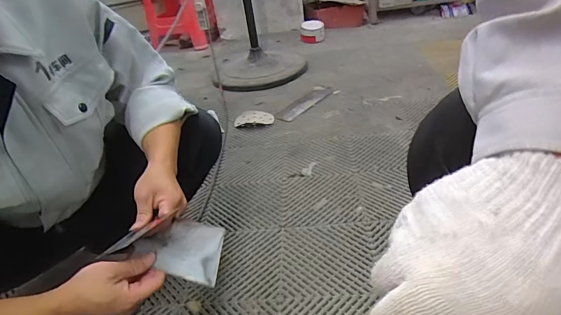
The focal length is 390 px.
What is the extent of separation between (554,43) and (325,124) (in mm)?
1046

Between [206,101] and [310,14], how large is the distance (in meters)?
0.796

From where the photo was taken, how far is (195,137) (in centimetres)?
70.0

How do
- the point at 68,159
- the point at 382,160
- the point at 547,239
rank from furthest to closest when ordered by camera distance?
1. the point at 382,160
2. the point at 68,159
3. the point at 547,239

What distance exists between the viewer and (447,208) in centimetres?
21.1

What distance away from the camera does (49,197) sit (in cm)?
52.6

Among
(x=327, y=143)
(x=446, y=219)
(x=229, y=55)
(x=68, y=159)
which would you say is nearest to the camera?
(x=446, y=219)

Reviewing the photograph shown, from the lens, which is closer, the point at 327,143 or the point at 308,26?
the point at 327,143

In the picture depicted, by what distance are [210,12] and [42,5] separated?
1.431 meters

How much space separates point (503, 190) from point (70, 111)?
1.688 ft

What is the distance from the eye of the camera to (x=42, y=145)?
0.500 meters

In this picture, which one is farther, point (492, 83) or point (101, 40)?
point (101, 40)

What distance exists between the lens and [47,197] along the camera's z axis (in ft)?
1.725

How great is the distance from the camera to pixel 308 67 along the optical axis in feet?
5.257

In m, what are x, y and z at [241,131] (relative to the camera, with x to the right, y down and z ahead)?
(-0.126, -0.085, 1.264)

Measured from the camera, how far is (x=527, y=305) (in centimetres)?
17.4

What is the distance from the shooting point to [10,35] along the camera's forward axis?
44.7 centimetres

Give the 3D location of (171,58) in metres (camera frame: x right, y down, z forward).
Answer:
(-0.505, -0.456, 1.794)

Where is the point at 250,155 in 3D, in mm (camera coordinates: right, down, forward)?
(-91, -7, 1165)

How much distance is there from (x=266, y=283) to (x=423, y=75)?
1.014 m

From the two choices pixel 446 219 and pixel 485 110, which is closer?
pixel 446 219

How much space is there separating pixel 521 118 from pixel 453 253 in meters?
0.089

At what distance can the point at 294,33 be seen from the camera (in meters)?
1.948
